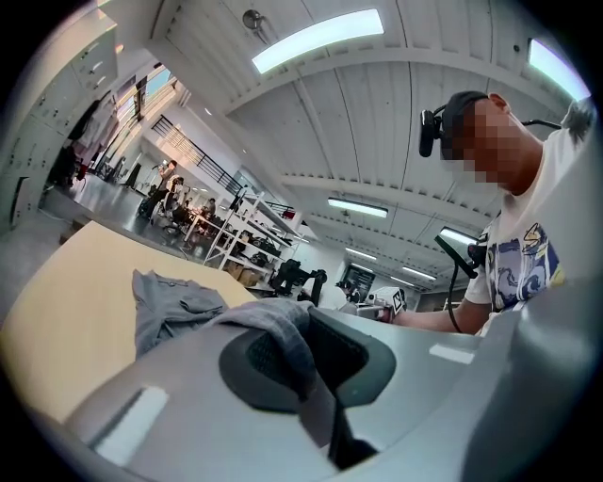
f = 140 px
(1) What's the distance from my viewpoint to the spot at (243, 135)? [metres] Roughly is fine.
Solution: 2.25 m
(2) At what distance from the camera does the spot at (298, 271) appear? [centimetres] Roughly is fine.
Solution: 326 cm
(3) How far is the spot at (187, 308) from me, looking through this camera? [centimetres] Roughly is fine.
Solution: 40 cm
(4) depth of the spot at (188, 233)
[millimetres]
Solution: 2985 mm
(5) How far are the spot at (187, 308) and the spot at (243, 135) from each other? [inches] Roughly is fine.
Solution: 118 in
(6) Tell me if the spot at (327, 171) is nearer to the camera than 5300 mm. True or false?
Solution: True
